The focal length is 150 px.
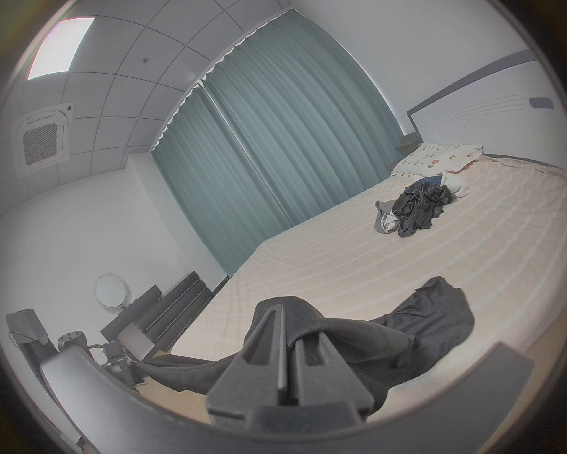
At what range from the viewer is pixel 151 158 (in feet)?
7.143

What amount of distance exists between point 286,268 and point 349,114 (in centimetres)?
167.8

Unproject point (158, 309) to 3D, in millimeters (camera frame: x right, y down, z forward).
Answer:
(-1628, 1074, 1501)

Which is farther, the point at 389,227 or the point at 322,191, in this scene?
the point at 322,191

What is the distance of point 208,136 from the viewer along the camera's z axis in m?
1.813

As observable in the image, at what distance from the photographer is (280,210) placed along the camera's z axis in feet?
6.421

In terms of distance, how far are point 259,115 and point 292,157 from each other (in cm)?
65.8

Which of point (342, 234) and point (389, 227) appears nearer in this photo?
point (389, 227)

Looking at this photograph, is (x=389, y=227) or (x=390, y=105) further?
(x=390, y=105)

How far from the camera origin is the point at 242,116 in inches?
63.37

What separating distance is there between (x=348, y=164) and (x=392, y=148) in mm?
564

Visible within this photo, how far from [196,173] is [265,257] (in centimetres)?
179.1

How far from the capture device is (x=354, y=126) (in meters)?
1.377

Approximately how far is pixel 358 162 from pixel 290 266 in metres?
1.388

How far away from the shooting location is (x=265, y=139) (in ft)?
5.456

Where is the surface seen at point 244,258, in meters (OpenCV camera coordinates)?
(-0.639, 0.517, 2.444)

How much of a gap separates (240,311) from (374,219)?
825mm

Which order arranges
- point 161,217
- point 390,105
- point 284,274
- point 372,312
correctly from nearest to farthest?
point 372,312 → point 284,274 → point 390,105 → point 161,217

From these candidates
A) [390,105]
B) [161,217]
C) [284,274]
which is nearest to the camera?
[284,274]

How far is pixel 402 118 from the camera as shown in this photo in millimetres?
1070

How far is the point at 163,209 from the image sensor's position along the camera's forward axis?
2155 millimetres

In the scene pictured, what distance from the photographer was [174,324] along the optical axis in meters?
1.580

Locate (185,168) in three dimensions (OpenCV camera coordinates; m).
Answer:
(-1.557, -0.940, 2.094)
